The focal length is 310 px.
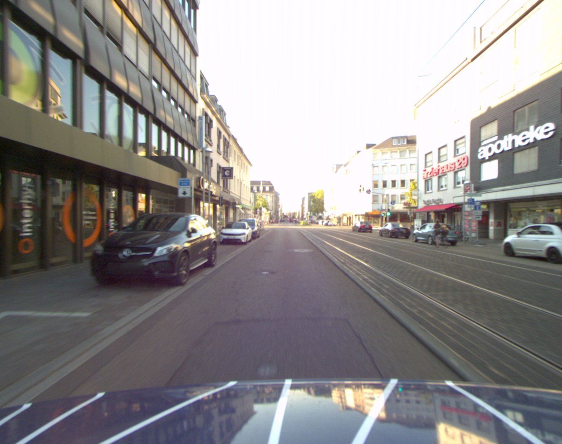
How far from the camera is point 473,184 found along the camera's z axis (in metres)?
26.3

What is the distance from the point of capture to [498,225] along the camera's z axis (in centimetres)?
2437

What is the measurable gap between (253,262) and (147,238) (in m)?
5.24

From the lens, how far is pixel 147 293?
7.10 metres

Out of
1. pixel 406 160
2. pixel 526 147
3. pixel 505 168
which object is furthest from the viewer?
pixel 406 160

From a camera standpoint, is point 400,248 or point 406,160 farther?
point 406,160

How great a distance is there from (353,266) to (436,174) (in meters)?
28.3

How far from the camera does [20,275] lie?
28.4 feet

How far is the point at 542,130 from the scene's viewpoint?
64.2 ft

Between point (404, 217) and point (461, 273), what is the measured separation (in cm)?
6825

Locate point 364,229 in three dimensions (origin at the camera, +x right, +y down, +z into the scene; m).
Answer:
(10.32, 0.95, 38.15)

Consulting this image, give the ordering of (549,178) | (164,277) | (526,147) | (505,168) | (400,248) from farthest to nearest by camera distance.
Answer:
(505,168), (526,147), (549,178), (400,248), (164,277)

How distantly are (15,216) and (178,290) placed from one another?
5.50 metres

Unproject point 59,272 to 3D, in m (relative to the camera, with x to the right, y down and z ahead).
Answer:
(-6.50, 1.50, 9.35)

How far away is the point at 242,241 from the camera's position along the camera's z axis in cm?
1929

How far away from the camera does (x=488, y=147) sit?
81.8ft

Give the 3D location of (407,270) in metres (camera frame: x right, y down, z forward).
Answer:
(4.02, 1.53, 9.73)

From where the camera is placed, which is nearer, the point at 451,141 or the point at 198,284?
the point at 198,284

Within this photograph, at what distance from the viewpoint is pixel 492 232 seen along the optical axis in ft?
81.0

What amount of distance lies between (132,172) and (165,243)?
4.61 m

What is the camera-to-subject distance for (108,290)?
715 cm

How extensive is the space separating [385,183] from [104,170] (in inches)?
2650

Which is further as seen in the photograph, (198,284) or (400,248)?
(400,248)
